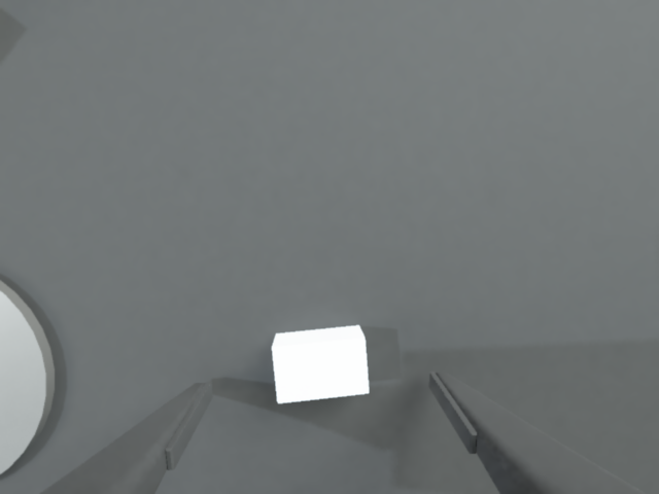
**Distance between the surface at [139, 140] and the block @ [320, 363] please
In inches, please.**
It's about 4.1 inches.

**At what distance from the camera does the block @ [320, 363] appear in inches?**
Depth: 4.5 inches.

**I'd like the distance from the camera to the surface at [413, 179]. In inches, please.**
4.9 inches or so.

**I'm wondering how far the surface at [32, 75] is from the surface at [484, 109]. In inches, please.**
Close to 6.5 inches.

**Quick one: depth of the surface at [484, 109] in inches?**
4.9 inches or so.

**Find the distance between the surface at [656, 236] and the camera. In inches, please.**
It's about 5.2 inches away.

